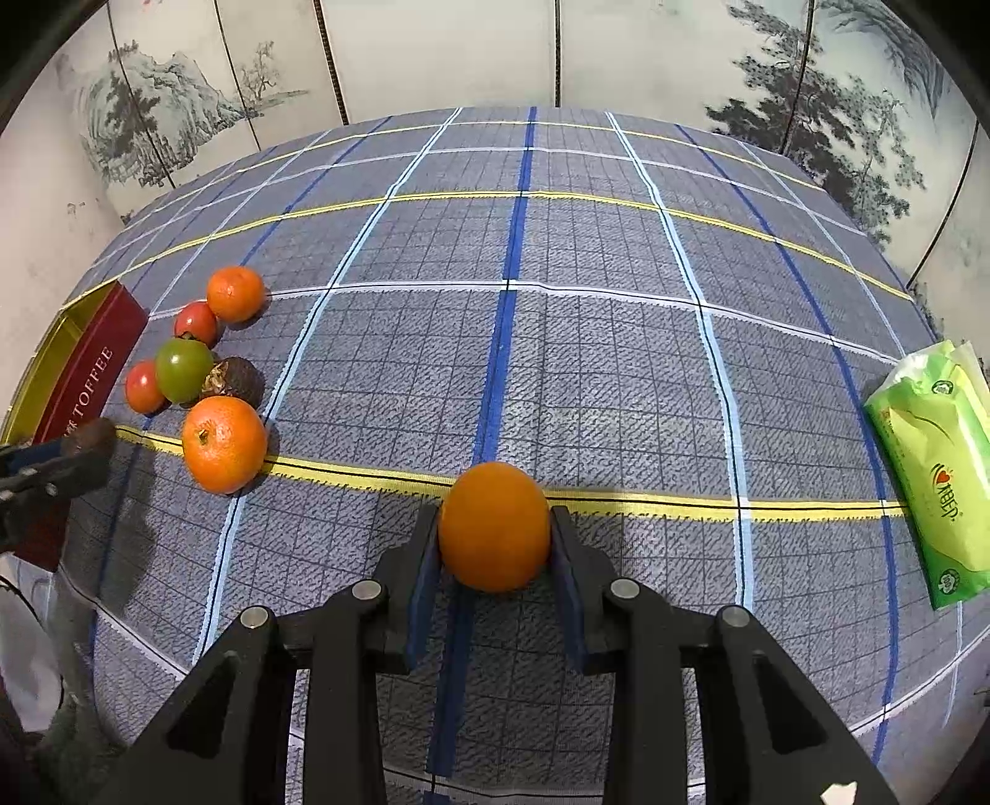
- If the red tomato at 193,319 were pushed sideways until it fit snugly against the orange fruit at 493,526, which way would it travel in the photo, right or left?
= right
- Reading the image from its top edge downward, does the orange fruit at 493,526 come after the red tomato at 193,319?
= yes
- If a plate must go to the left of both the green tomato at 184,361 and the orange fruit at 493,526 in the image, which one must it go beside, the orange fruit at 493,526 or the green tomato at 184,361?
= the green tomato
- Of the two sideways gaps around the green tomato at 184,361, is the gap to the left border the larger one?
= no
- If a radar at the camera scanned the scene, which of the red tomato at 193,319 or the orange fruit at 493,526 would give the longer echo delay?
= the red tomato
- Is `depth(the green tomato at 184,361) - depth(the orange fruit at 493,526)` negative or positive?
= positive
